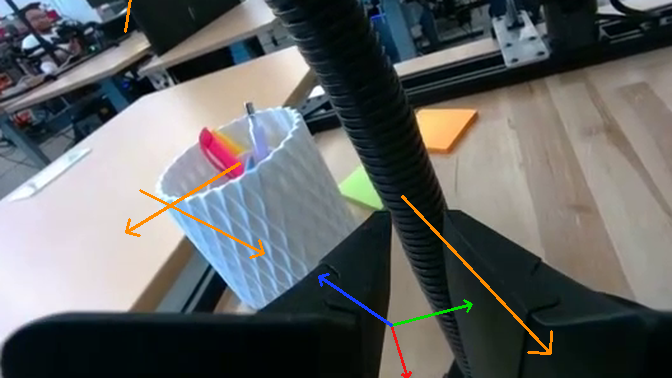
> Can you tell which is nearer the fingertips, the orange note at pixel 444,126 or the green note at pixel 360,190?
green note
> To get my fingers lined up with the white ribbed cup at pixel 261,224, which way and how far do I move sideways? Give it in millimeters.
94 left
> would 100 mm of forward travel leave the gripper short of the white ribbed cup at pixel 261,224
yes
